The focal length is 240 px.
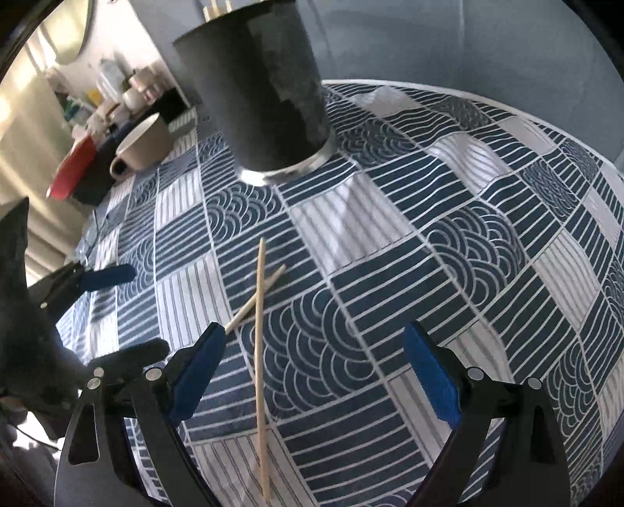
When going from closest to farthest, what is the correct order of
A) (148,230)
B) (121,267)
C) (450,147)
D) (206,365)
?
(206,365) → (121,267) → (450,147) → (148,230)

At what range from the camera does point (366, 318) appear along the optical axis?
0.14 metres

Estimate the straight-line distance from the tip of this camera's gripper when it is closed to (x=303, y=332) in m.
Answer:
0.02

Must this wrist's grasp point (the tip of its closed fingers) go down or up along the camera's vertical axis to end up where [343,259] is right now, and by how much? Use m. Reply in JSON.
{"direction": "up", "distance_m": 0.036}

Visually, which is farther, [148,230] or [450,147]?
[148,230]

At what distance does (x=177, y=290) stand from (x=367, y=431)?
18.5 cm

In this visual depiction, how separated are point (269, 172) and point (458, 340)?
0.683 ft

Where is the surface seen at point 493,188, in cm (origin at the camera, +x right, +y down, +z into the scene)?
(16.3, -6.3, 16.3)

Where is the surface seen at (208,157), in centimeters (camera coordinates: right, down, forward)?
(-13.8, -13.7, 28.2)

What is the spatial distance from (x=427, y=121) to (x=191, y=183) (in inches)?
11.56

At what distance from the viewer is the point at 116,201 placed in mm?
319

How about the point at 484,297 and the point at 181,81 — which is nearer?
the point at 484,297

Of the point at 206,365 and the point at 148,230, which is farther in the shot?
the point at 148,230

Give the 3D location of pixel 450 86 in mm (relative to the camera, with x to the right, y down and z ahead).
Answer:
(202, -251, 236)

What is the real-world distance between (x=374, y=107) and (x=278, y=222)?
20.1cm

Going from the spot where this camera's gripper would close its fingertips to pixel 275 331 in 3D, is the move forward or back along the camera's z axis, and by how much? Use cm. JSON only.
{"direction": "forward", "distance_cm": 2.4}

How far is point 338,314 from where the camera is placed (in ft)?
0.49

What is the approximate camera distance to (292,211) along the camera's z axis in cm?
19.8

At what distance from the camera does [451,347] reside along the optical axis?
0.12 meters

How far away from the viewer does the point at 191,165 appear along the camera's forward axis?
28.3 cm

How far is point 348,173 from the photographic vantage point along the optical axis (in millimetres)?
204

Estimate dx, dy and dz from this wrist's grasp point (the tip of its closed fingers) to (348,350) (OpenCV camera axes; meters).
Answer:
(0.022, 0.019, 0.008)

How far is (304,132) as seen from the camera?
0.614 ft

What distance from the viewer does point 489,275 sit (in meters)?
0.13

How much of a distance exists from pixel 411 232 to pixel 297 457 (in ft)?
0.56

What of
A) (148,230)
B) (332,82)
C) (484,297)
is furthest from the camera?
(332,82)

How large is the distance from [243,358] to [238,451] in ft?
0.23
